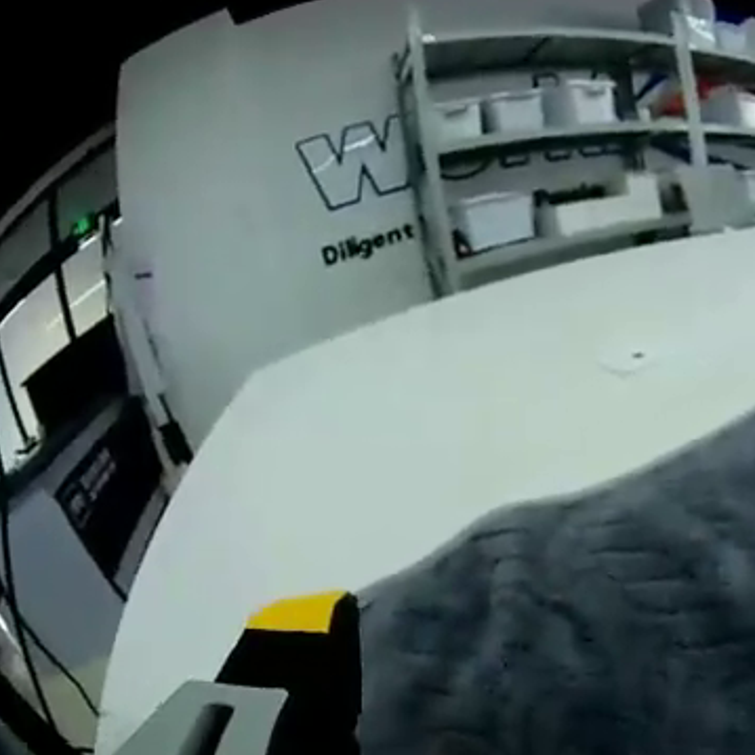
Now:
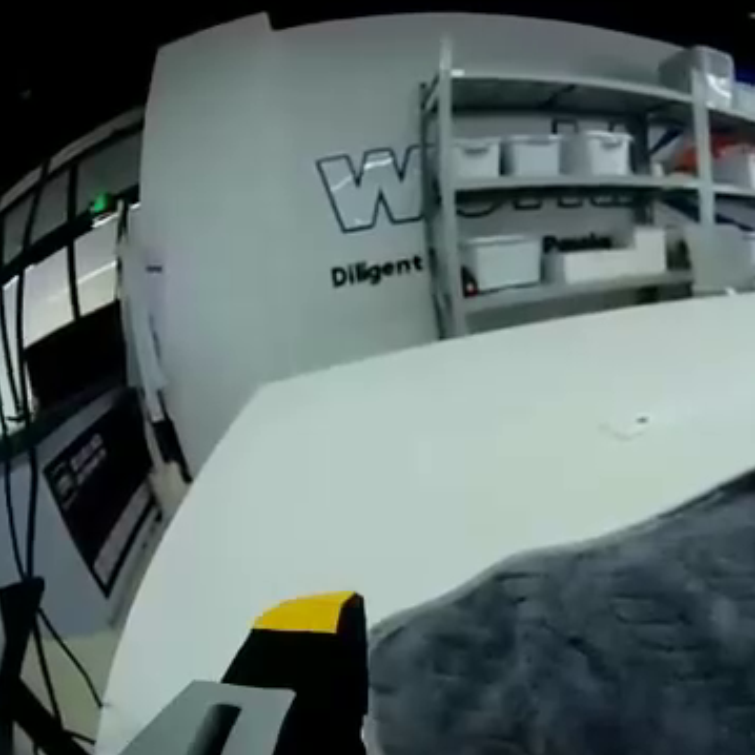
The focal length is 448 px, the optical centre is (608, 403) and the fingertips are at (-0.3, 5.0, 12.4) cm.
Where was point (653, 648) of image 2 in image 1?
[651, 612]
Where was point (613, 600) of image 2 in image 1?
[603, 555]
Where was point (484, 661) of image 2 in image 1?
[456, 635]
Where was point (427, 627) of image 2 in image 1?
[397, 598]
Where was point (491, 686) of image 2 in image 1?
[462, 665]
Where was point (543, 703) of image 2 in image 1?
[520, 684]
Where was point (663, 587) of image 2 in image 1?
[663, 536]
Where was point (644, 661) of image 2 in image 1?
[640, 627]
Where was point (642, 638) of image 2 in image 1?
[638, 599]
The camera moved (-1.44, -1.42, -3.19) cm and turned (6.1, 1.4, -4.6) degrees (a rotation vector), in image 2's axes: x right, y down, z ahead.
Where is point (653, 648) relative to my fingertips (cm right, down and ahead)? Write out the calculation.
Match in image 1: (651, 612)
Lens distortion: too large to triangulate
Depth by eye ≈ 17.5 cm
Right of the camera ≈ 1.9 cm
Down from the camera ≈ 10.7 cm
From the fingertips = (right, down, depth) − fingertips = (1.9, 10.7, 17.5) − (-0.3, 5.0, 12.4) = (2.2, 5.7, 5.1) cm
Is that point where the fingertips would close? no
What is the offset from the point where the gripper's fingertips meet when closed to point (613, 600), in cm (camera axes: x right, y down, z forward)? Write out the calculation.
Match in image 1: (603, 555)
Lens distortion: small
With the camera's turn undone = (603, 555) rotated by (-6.1, -1.4, 4.6) degrees = (577, 609)
Shift in x = 577 − 613 = -36 px
Pixels from centre = 577 − 608 = -31 px
Depth = (focal length × move right − pixels from centre × move ahead) / shift = (448 × (-1.44) − (-31) × (-3.19)) / (-36) = (-645.12 − 98.89) / (-36) = -744.01 / (-36) = 20.7 cm
Right of the camera ≈ 0.2 cm
Down from the camera ≈ 9.7 cm
From the fingertips = (right, down, depth) − fingertips = (0.2, 9.7, 20.7) − (-0.3, 5.0, 12.4) = (0.5, 4.7, 8.3) cm
Is that point where the fingertips would close? no
